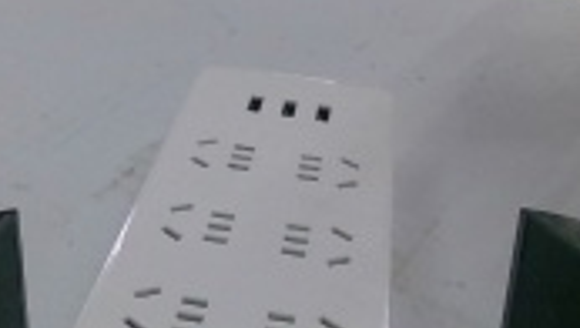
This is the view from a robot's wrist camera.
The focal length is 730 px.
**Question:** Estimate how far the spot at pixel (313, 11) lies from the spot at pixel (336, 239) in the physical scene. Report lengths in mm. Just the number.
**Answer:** 259

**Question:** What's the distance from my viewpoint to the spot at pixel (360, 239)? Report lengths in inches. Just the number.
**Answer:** 9.5

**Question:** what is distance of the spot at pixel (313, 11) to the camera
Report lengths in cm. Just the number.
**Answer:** 46.9

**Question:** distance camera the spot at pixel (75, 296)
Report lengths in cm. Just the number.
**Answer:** 24.4

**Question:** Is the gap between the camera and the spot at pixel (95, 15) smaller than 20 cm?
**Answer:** No

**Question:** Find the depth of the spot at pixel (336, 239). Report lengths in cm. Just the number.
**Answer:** 23.9

